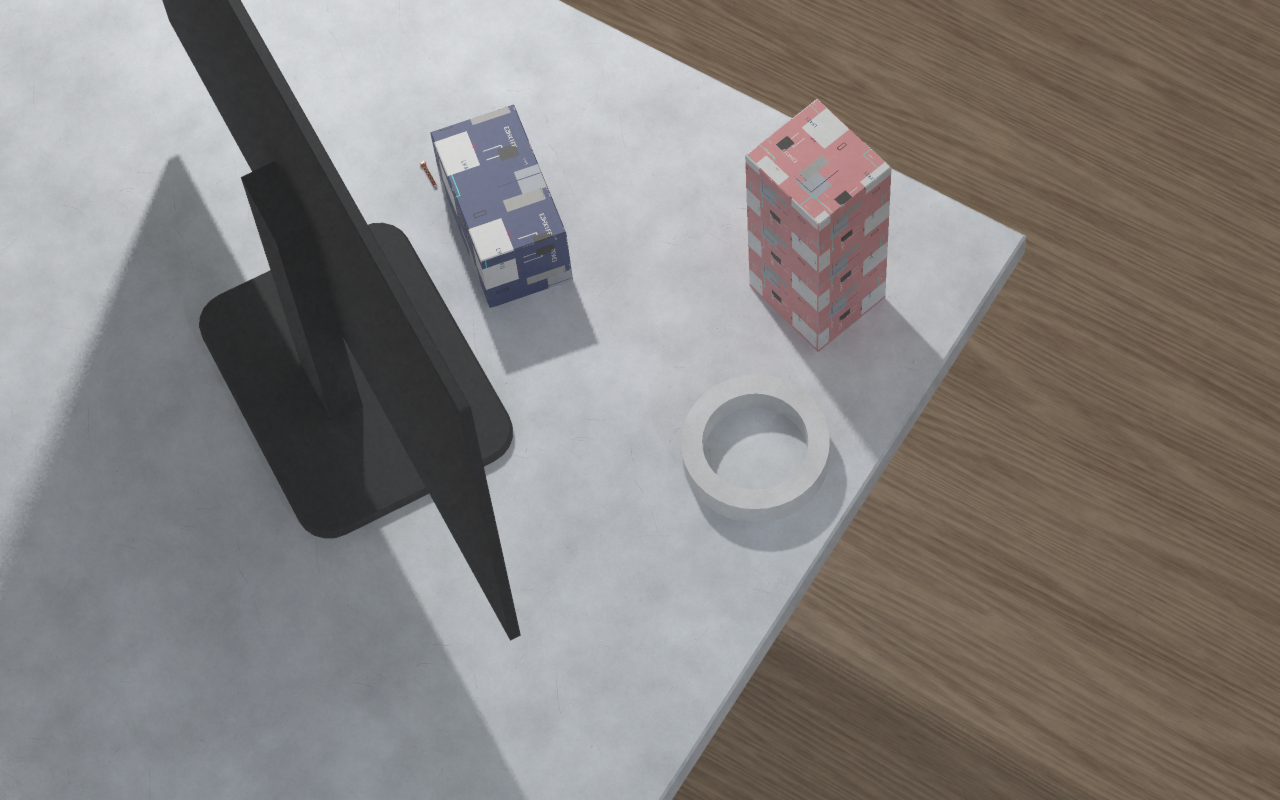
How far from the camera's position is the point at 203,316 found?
2313 millimetres

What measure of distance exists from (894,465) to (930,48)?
0.48 metres

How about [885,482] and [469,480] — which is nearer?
[469,480]

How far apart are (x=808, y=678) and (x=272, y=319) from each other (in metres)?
0.84

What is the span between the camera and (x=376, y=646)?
86.63 inches

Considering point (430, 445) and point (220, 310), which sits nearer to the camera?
point (430, 445)

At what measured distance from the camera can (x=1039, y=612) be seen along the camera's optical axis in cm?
297.2

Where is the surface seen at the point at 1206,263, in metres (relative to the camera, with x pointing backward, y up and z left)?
(-3.129, 0.137, -0.568)

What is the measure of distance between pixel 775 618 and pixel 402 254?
0.40 metres

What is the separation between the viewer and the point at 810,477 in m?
2.22

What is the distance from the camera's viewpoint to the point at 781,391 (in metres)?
2.25

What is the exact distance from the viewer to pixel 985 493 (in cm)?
302.9

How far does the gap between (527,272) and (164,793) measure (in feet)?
1.51

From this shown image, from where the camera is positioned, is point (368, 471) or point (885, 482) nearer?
point (368, 471)

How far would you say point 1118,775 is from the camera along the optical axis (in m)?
2.90

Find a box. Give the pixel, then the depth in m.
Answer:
[817, 224], 2.117 m

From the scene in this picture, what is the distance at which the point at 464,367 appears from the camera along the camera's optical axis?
2.28 m

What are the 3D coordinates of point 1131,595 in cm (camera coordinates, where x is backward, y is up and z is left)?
(-297.5, -18.6, -46.9)
